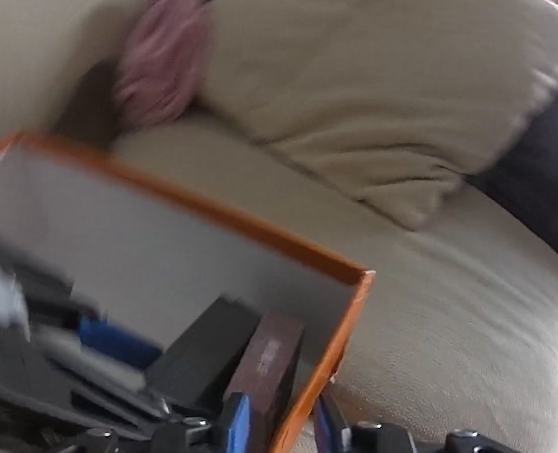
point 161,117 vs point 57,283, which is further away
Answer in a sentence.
The more distant is point 161,117.

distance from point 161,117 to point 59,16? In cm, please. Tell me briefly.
Just about 20.1 cm.

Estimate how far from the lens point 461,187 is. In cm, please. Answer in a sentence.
I'd estimate 47.9 cm.

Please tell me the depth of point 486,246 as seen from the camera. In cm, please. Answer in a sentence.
Its depth is about 41.9 cm.

